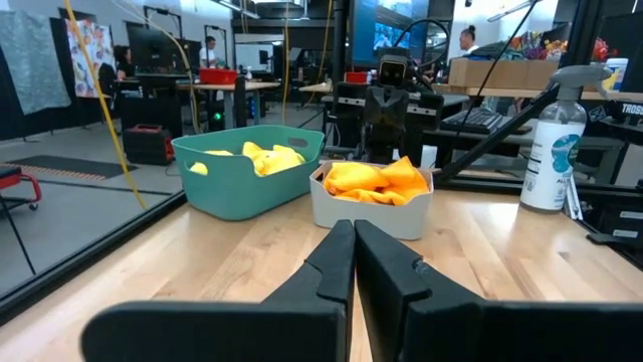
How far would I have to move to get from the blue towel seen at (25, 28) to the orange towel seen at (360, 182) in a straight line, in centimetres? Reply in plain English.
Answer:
The distance is about 568.1 cm.
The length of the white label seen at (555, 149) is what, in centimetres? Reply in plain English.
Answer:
Roughly 15.8 cm.
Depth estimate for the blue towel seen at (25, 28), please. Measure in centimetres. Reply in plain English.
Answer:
It's roughly 415.5 cm from the lens.
